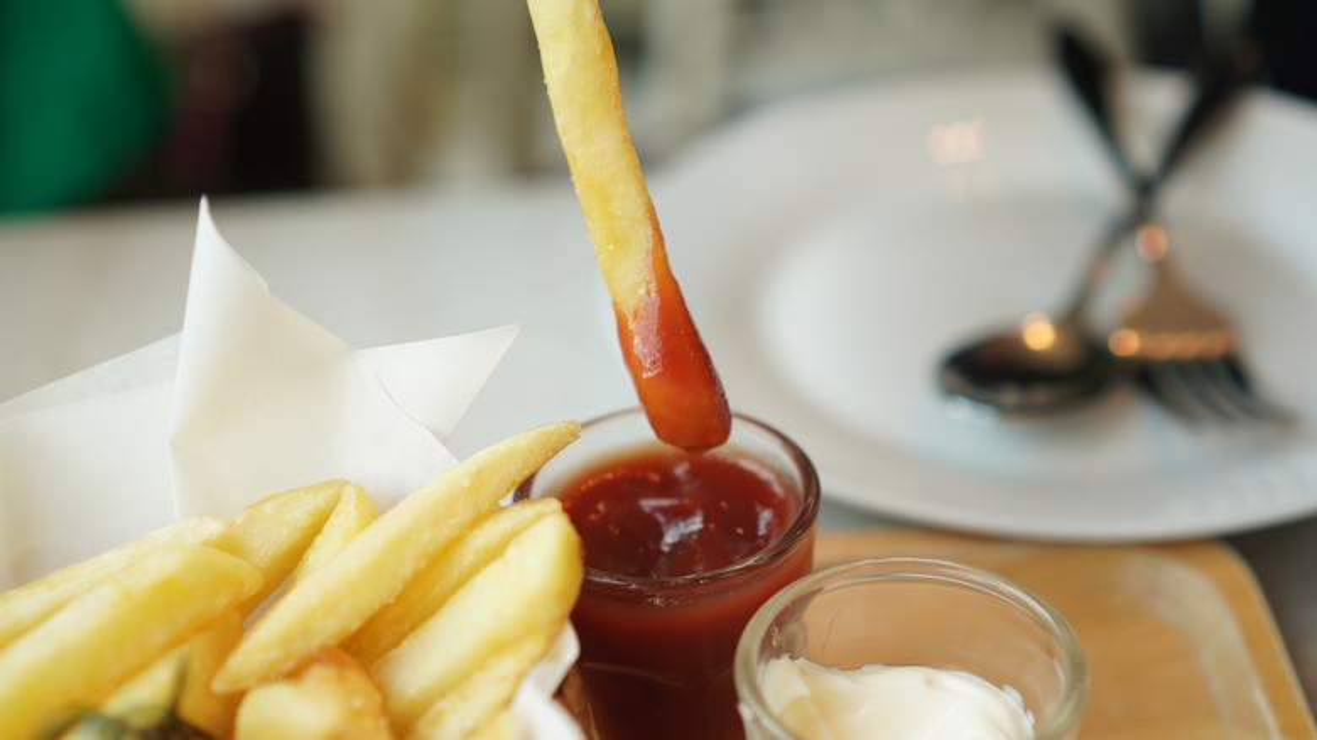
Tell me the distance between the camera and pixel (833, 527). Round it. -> 45 cm, roughly.
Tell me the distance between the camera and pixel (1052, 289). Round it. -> 58 cm, roughly.
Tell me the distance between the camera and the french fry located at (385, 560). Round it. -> 31 cm, roughly.
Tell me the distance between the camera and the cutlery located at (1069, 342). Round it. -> 52 cm, roughly.
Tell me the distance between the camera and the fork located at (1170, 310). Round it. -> 53 cm, roughly.
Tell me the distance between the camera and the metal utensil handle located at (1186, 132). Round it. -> 61 cm, roughly.
